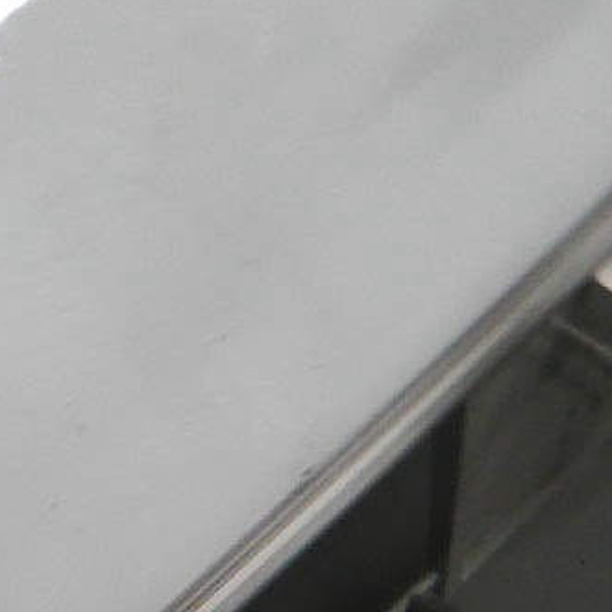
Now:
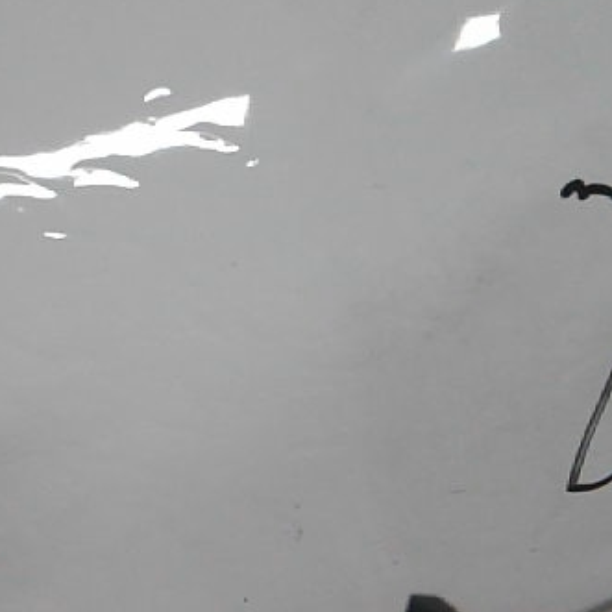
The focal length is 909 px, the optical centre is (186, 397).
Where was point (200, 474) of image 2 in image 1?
out of view
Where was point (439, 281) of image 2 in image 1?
[124, 141]
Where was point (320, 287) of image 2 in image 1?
[2, 187]
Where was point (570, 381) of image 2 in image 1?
[294, 196]
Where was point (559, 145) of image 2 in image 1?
out of view
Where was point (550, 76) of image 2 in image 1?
out of view
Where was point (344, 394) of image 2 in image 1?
[71, 285]
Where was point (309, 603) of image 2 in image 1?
[115, 492]
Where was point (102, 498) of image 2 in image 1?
out of view
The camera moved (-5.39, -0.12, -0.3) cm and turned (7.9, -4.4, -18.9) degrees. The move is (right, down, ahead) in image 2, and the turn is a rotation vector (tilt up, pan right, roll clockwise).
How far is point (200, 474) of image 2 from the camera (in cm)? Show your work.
Match in image 1: out of view, so can't triangulate
Estimated depth ≈ 26.3 cm
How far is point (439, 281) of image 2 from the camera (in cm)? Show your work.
Match in image 1: (124, 141)
Lens distortion: small
Corrected for the turn = (124, 141) rotated by (-7.9, 4.4, 18.9) degrees = (257, 275)
Shift in x = 257 − 439 = -182 px
Pixels from centre = 257 − 186 = 71 px
Depth = (focal length × move right − pixels from centre × move ahead) / shift = (909 × (-5.39) − 71 × (-0.3)) / (-182) = (-4899.51 − (-21.3)) / (-182) = -4878.21 / (-182) = 26.8 cm
